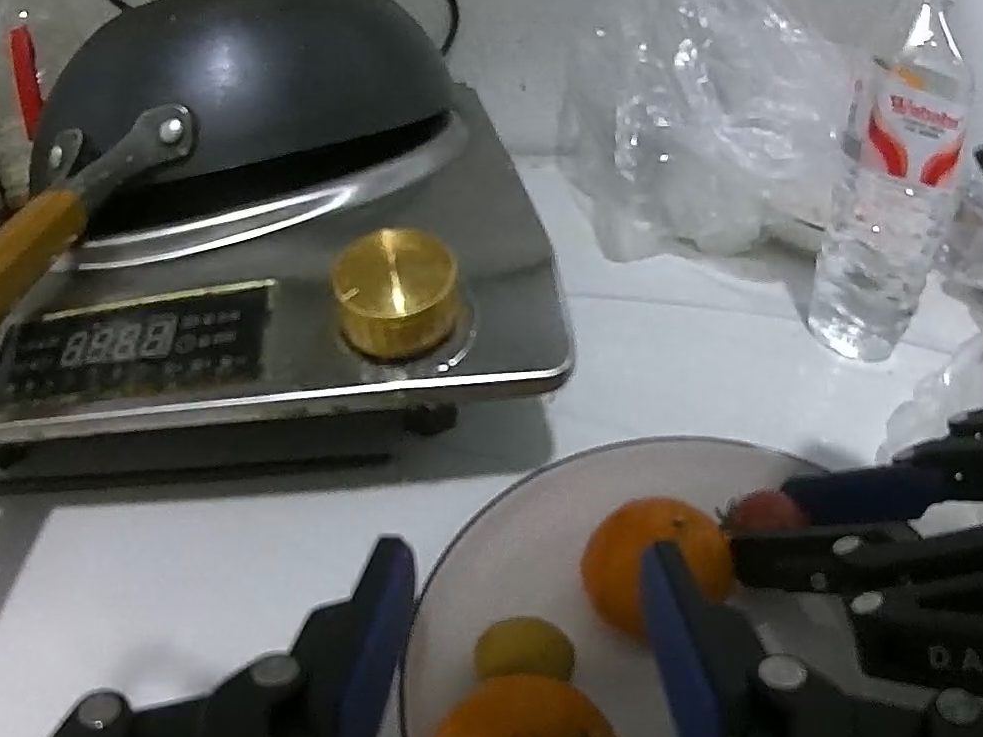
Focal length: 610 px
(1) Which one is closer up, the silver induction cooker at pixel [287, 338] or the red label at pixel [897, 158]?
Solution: silver induction cooker
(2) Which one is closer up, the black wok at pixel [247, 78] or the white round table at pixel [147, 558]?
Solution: white round table
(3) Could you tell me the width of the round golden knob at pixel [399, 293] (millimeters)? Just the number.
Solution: 38
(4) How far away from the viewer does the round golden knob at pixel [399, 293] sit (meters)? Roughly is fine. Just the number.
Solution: 0.18
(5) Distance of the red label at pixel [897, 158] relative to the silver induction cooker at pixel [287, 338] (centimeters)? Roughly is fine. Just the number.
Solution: 28
